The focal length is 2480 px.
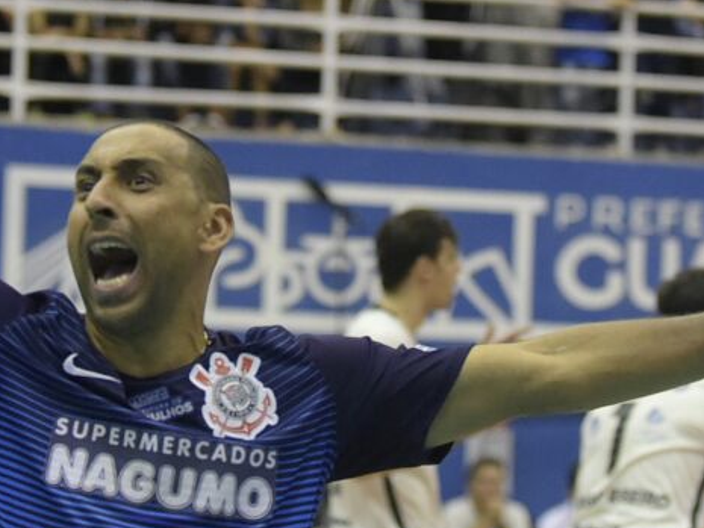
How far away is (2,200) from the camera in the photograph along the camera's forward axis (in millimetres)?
16880

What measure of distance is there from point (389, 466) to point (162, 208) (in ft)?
2.18

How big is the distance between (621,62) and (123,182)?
46.1ft

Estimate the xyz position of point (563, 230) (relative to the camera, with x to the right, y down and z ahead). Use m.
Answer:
(1.53, -0.24, 17.93)

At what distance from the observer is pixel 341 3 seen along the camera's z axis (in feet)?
61.1

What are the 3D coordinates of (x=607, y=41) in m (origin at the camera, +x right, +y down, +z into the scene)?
(1.82, -1.59, 17.69)

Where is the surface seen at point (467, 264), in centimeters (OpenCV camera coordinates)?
(82, 0, 1772)

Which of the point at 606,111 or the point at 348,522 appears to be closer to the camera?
the point at 348,522

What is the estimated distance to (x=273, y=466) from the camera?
14.3ft

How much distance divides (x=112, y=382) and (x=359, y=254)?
13150 millimetres

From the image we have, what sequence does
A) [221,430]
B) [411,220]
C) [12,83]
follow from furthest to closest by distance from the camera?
[12,83], [411,220], [221,430]

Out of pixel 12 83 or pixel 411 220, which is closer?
pixel 411 220

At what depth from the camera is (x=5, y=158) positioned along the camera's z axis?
16904 millimetres

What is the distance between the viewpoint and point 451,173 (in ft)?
58.0

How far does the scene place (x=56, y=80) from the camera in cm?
1844

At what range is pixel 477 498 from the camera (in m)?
15.8

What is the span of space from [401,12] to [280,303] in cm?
255

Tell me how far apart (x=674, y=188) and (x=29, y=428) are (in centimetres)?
1420

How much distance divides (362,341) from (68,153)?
1253 cm

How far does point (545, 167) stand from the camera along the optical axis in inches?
705

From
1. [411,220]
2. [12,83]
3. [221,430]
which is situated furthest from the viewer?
[12,83]

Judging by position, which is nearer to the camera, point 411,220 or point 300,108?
point 411,220

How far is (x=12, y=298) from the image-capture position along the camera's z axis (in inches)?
172
